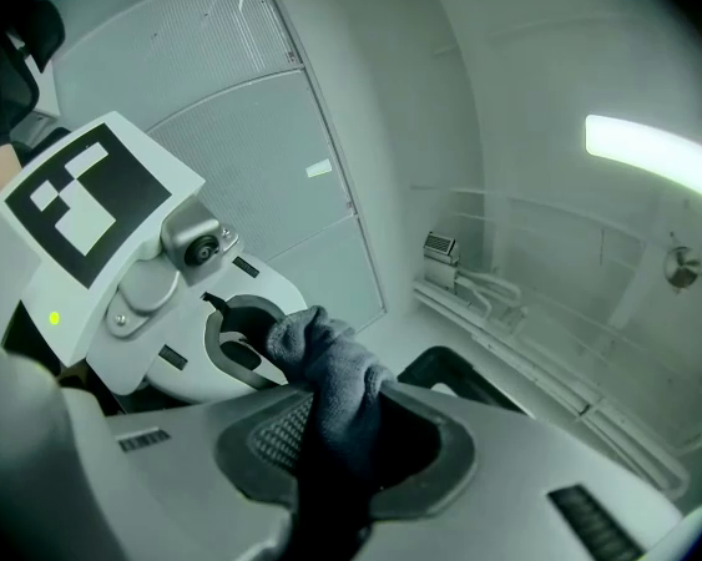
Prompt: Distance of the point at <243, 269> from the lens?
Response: About 0.10 metres from the camera.

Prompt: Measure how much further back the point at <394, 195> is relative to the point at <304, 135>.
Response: Roughly 0.46 metres farther from the camera.

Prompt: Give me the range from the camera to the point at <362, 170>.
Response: 1.30 metres from the camera.

